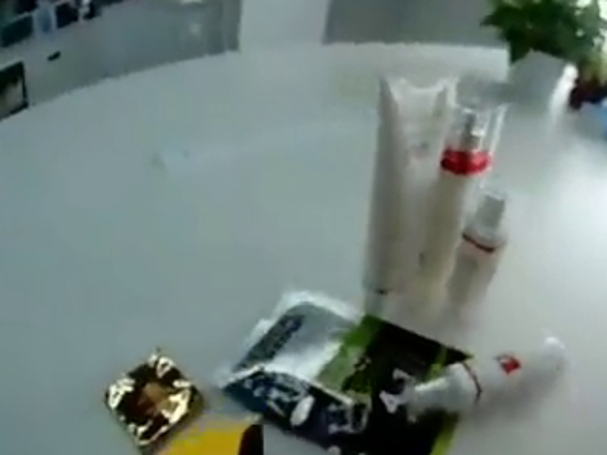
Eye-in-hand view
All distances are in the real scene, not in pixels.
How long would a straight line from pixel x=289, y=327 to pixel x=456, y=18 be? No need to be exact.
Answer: About 275 centimetres.
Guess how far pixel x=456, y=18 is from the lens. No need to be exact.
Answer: About 237 centimetres.
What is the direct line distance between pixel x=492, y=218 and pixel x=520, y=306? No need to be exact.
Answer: About 12 centimetres.
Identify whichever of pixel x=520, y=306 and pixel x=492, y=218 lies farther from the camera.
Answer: Pixel x=520, y=306.
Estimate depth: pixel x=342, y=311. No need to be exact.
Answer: About 31 centimetres.
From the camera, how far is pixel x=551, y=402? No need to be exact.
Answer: About 23 centimetres.
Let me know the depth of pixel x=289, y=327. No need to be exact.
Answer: About 30 centimetres.
